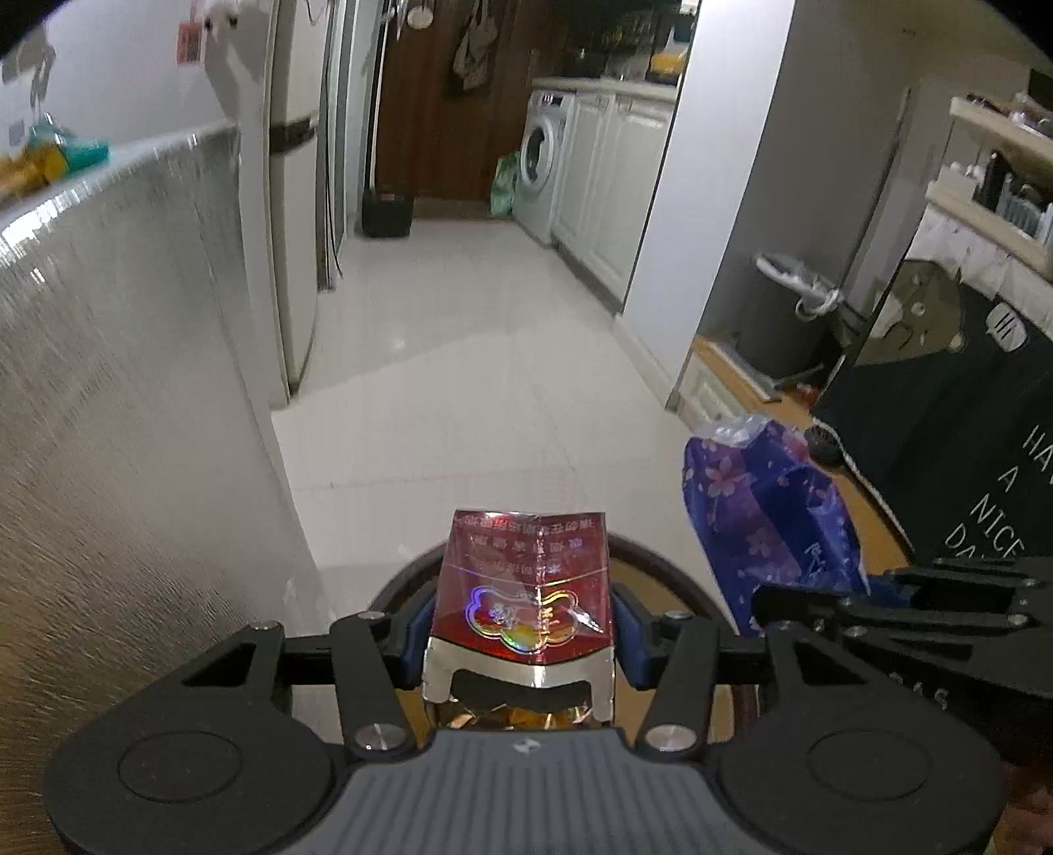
- the red foil-printed cardboard packet breadth: 4.9 cm
